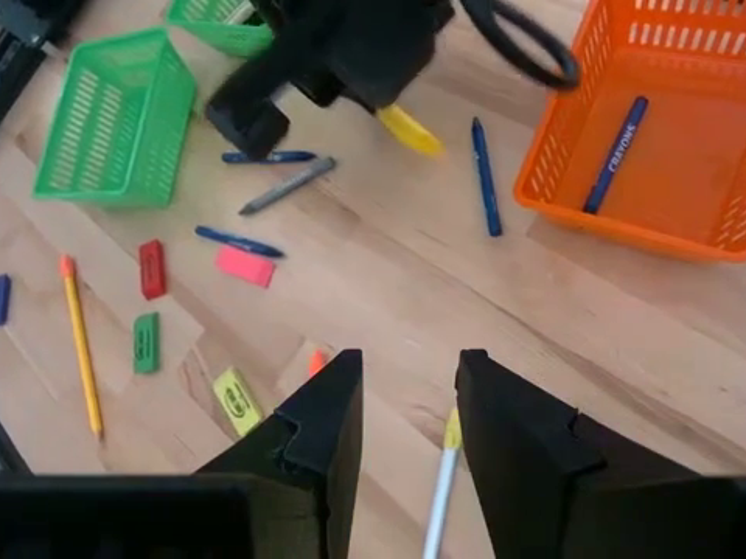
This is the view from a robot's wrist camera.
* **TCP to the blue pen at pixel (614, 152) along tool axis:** 0.216 m.
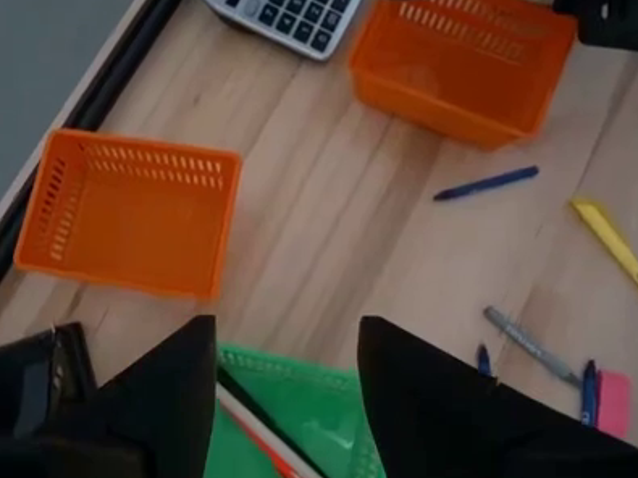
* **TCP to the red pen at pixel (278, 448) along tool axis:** 0.207 m.
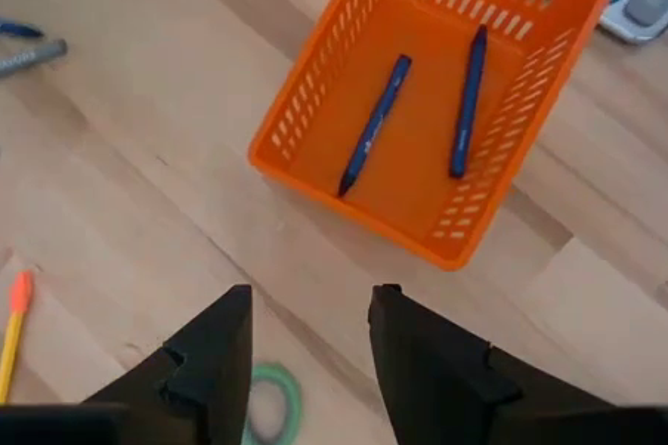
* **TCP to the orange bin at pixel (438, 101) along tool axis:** 0.186 m.
